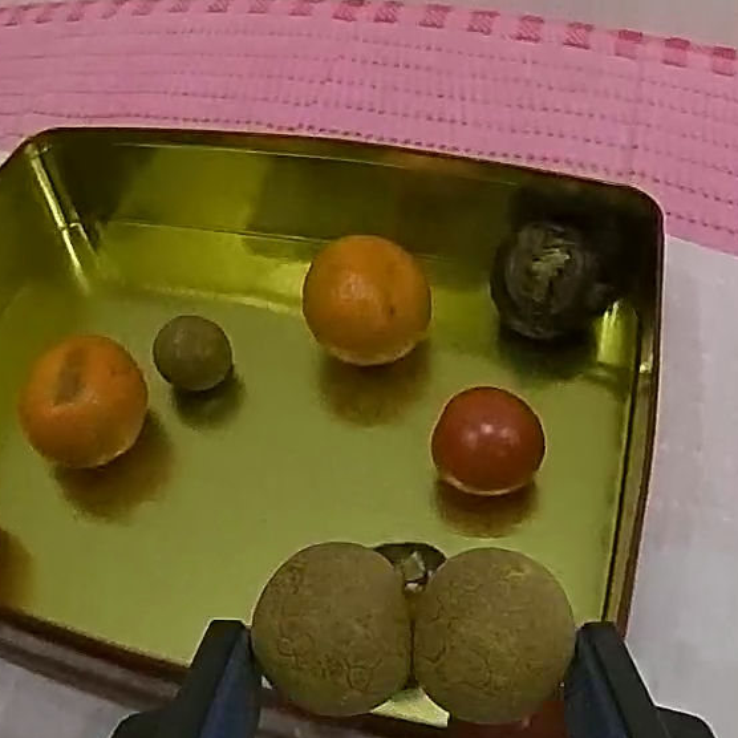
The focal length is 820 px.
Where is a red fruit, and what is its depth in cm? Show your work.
Pixel: (485, 446)
Edges: (432, 441), (544, 441)
Span in pixels = 544 − 432 = 112 px
Physical span ≈ 3.1 cm
Distance = focal length × physical span / span in pixels = 820 × 3.1 / 112 = 22.7 cm
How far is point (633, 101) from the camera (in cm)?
34.9
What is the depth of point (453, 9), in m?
0.395
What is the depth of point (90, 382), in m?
0.228
